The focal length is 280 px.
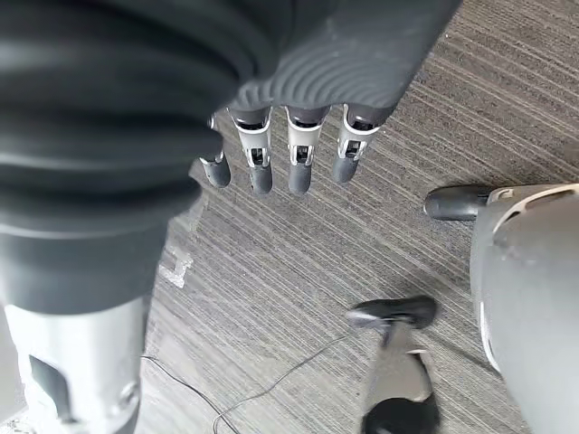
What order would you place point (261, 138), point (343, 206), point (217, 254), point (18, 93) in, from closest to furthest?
1. point (18, 93)
2. point (261, 138)
3. point (343, 206)
4. point (217, 254)

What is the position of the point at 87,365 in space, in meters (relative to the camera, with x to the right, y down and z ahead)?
(-0.041, 0.029, 0.063)

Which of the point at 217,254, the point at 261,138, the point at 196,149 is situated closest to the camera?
the point at 196,149

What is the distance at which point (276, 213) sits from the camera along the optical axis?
73.5 centimetres

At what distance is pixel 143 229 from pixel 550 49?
0.705 m

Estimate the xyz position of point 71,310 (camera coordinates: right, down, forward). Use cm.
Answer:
(-4.3, 1.7, 6.1)

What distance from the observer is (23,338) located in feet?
0.198

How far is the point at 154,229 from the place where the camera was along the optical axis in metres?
0.067

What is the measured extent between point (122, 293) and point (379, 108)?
0.357ft

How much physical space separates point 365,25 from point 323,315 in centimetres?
72.4

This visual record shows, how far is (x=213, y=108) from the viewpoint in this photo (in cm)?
7.0

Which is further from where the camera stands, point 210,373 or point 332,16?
point 210,373

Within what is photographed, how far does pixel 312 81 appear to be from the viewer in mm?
89

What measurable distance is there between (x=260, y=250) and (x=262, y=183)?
60.2 cm

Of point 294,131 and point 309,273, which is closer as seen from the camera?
point 294,131

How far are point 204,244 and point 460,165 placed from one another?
2.208 feet

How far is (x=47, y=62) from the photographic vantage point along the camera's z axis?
0.048 m

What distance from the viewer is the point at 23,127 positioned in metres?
0.050

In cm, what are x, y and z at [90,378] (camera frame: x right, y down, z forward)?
(-4.1, 3.3, 6.4)

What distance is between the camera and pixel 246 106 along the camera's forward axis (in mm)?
103

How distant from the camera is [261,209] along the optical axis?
29.56 inches

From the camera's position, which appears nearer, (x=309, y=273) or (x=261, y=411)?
(x=309, y=273)

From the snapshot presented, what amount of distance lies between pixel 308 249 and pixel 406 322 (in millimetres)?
265
